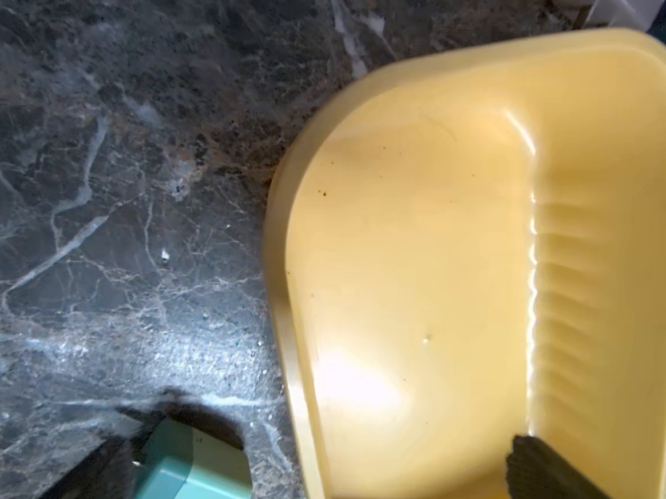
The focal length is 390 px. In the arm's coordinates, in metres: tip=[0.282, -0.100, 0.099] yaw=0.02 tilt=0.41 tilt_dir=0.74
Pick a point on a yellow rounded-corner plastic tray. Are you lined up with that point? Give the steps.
Yellow rounded-corner plastic tray: pixel (482, 207)
Going straight down, the gripper lands at: (295, 407)
Offset right in the image ≈ 0.112 m
Offset up in the image ≈ 0.044 m
Image right, in the arm's axes = (cos(yaw), sin(yaw)) = (cos(0.02), sin(0.02)) = (1.000, 0.020)
Image up, in the arm's axes = (-sin(yaw), cos(yaw)) = (-0.020, 1.000)
Move = offset right × image right + offset up × image up = 0.112 × (1.000, 0.020) + 0.044 × (-0.020, 1.000) = (0.111, 0.046) m
Target = tip + move = (0.282, -0.100) + (0.111, 0.046) = (0.393, -0.054) m
Distance to move = √(0.111² + 0.046²) = 0.120 m
Lined up (within 0.02 m)? 0.120 ≥ 0.02, so no
